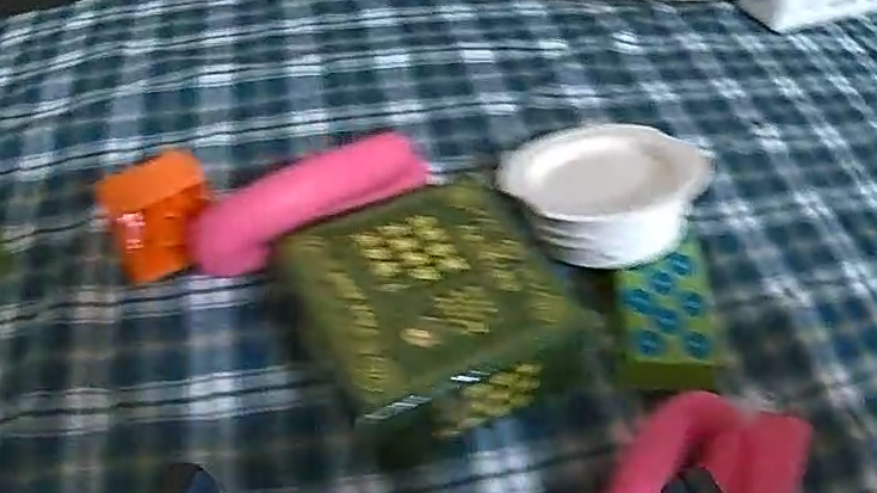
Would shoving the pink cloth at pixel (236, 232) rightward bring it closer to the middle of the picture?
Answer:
yes
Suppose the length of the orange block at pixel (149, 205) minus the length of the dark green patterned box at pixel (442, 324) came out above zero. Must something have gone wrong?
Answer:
yes
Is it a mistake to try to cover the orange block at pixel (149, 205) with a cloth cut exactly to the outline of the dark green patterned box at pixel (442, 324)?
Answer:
no
